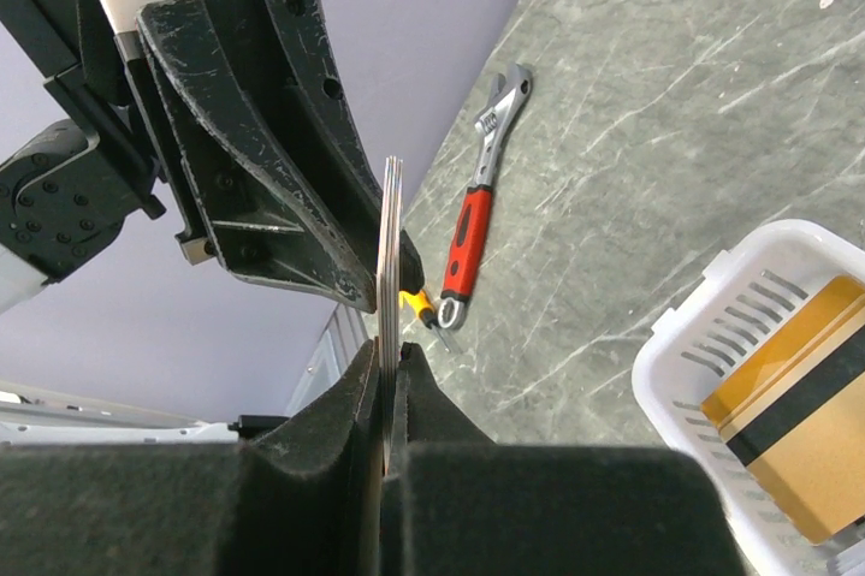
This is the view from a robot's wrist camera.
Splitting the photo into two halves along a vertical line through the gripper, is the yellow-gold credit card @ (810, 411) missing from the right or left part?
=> Left
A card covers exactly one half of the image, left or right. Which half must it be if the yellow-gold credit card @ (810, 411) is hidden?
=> Right
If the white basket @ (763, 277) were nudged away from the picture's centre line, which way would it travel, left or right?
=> Right
